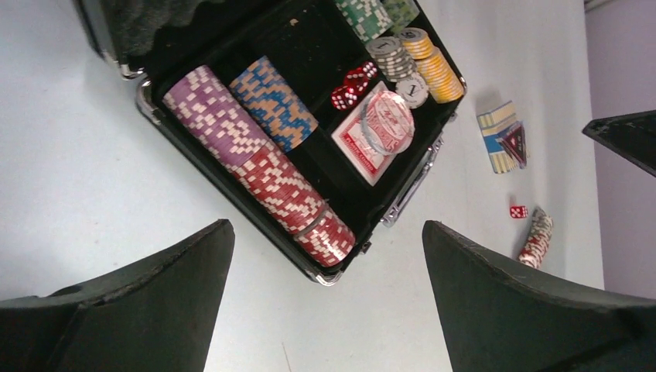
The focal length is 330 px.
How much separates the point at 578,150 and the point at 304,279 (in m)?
0.629

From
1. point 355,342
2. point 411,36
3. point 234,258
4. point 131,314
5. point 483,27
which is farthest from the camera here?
point 483,27

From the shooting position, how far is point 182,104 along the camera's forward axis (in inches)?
8.62

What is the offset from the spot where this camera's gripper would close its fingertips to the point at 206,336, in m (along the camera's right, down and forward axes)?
(-0.041, 0.035, -0.034)

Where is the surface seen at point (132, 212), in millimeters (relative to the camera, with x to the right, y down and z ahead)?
(-140, 18, 234)

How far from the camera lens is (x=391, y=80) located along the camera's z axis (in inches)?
13.51

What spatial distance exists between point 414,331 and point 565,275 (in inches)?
14.66

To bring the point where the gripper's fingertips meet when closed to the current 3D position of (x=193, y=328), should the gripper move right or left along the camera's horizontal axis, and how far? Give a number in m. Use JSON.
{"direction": "left", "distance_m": 0.041}

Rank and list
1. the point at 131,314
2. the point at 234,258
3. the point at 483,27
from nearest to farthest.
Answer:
the point at 131,314 < the point at 234,258 < the point at 483,27

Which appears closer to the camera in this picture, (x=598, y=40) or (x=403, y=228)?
(x=403, y=228)

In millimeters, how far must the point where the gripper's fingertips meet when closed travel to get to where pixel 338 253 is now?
124

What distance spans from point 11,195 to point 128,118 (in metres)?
0.082

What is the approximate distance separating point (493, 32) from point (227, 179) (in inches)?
19.03

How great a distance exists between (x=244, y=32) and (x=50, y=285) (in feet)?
0.697

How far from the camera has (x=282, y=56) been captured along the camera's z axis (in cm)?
30.0

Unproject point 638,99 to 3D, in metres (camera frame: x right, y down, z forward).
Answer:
(0.645, -0.182, 0.689)

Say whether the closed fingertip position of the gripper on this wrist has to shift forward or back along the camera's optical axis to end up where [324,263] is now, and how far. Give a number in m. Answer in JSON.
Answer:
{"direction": "forward", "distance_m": 0.123}

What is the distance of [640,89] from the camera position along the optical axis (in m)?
0.688

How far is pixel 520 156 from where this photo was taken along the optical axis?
18.26 inches

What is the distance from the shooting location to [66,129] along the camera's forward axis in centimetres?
21.7

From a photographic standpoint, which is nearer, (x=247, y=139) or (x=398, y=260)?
(x=247, y=139)

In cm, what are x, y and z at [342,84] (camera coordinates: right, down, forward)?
(1.2, -9.8, 32.0)

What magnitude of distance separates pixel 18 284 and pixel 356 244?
8.92 inches

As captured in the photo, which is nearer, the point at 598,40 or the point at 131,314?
the point at 131,314

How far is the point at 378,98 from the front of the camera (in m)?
0.328

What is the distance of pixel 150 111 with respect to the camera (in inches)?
8.48

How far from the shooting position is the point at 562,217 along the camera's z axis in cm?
58.3
